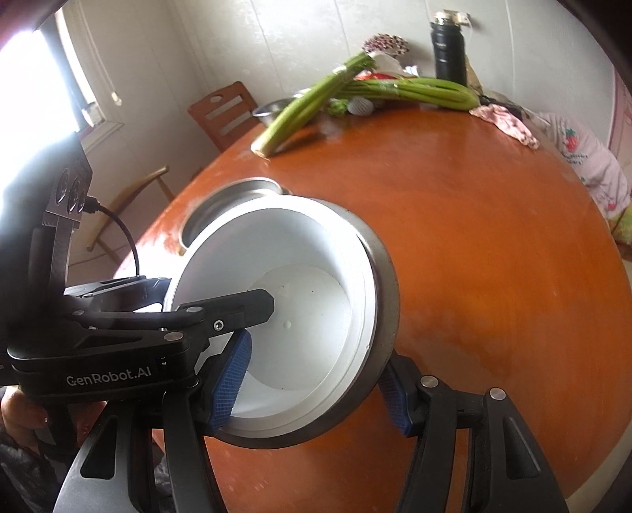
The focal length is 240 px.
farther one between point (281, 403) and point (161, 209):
Point (161, 209)
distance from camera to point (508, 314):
16 cm
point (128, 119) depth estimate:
72 cm
